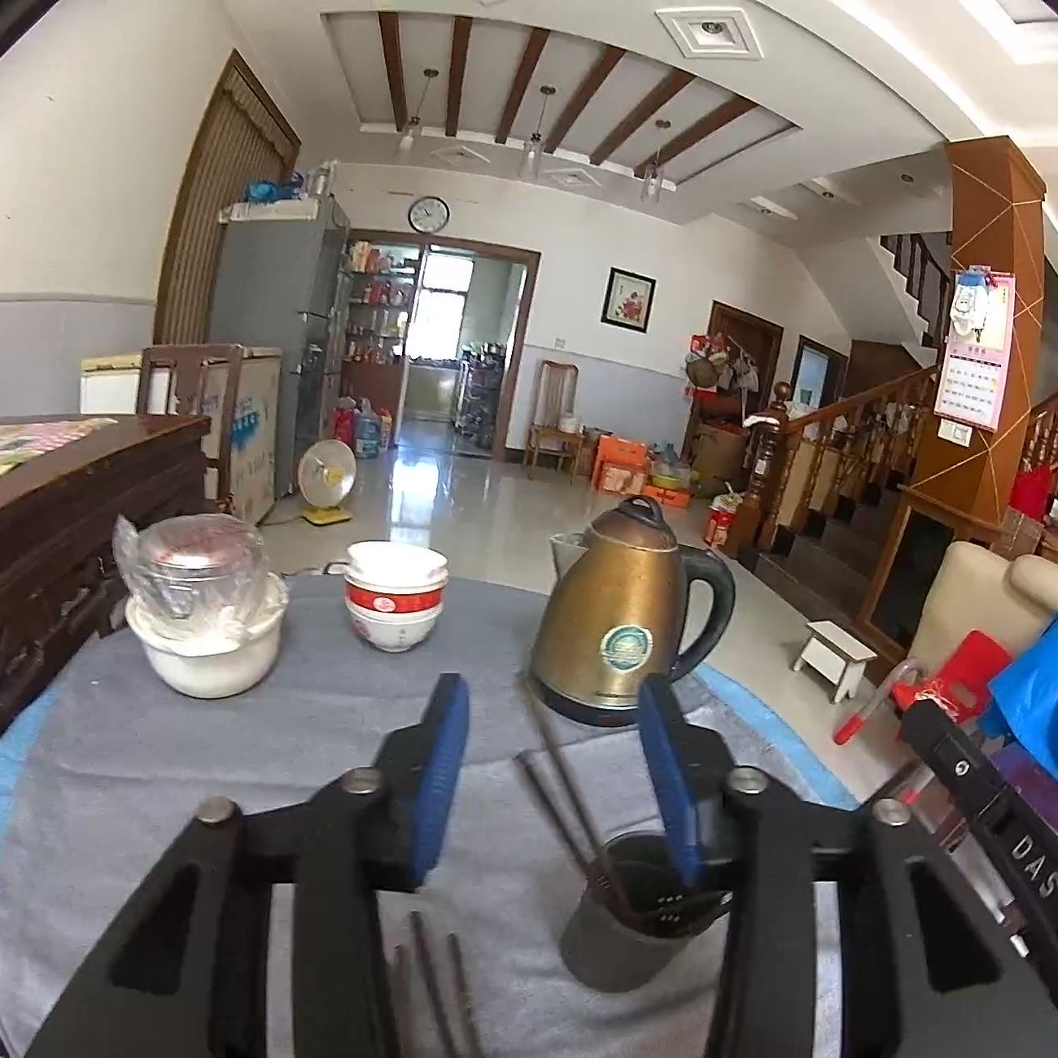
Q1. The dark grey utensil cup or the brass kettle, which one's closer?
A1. The dark grey utensil cup.

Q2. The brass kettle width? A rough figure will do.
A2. 22 cm.

